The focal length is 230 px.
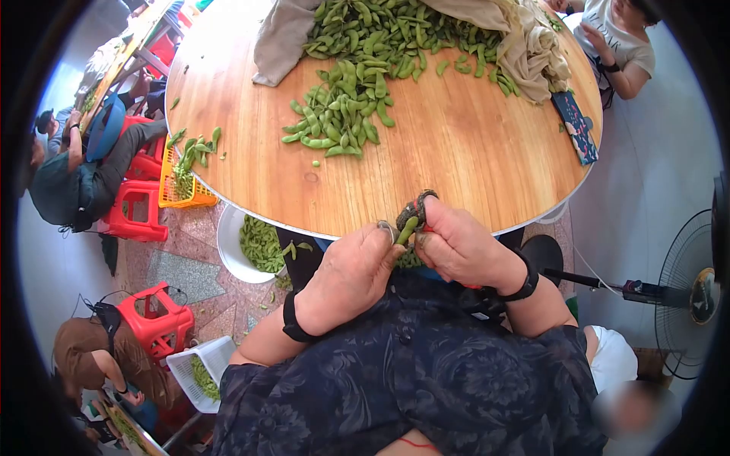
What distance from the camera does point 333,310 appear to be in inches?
8.72

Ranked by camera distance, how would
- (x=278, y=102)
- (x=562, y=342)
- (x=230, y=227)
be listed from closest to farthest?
(x=562, y=342)
(x=278, y=102)
(x=230, y=227)

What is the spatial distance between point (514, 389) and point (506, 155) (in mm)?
308

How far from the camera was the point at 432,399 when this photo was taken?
0.164 meters

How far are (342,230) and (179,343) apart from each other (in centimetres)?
140.8

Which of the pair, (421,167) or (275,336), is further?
(421,167)

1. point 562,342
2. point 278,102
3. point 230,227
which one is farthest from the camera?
point 230,227

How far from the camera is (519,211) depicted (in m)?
0.294

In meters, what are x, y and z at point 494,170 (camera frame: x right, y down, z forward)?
(0.173, -0.086, 0.297)

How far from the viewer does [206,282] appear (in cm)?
104.5

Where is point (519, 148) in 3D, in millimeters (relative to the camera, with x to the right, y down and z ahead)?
(227, -128, 297)

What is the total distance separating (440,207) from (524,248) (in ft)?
3.590

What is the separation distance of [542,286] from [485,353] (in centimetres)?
11.6

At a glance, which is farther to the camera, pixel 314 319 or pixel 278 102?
pixel 278 102

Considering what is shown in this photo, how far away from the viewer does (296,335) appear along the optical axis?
23.1 cm

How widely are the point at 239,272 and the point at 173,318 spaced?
0.799 meters

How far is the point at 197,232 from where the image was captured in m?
1.053

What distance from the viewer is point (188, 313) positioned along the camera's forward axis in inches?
39.36

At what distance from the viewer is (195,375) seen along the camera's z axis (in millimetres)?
832

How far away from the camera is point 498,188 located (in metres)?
0.295

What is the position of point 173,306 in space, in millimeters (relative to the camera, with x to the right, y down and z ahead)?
(-1170, 444, 928)

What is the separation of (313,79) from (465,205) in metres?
0.295

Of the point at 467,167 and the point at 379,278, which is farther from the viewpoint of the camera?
the point at 467,167
